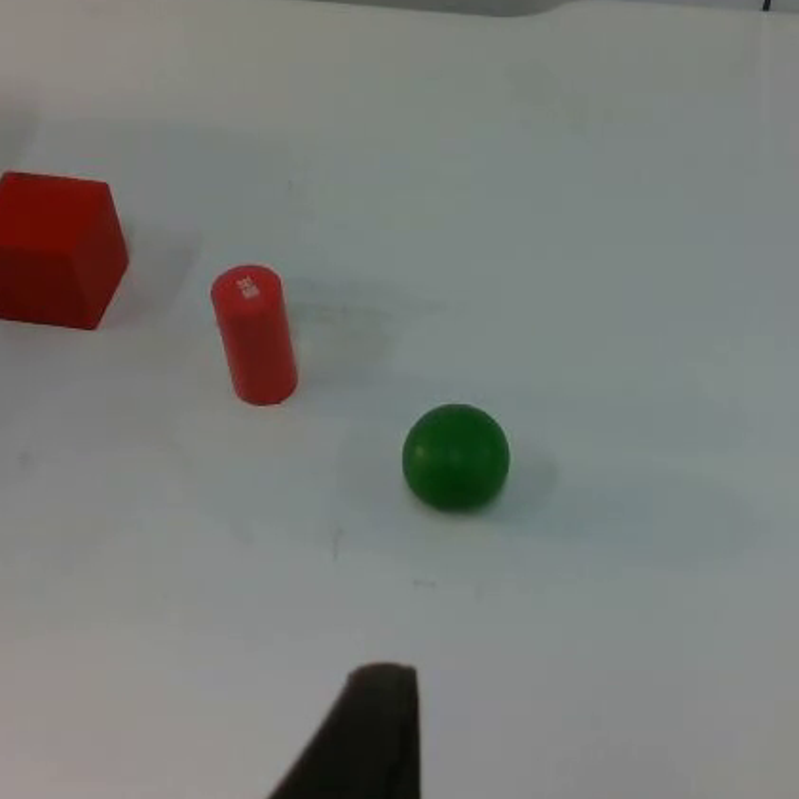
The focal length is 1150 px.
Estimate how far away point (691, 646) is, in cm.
43.5
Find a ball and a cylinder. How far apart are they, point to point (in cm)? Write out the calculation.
Ball: at (456, 456), depth ≈ 45.1 cm
Cylinder: at (257, 334), depth ≈ 47.7 cm
Gap across the image ≈ 9.6 cm
Depth gap = 47.7 - 45.1 = 2.6 cm
Total distance = √(gap across the image² + depth gap²) = √(9.6² + 2.6²) = 9.9 cm
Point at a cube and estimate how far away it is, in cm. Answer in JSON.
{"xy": [46, 251], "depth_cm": 50.4}
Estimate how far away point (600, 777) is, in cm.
40.1
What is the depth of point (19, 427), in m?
0.50
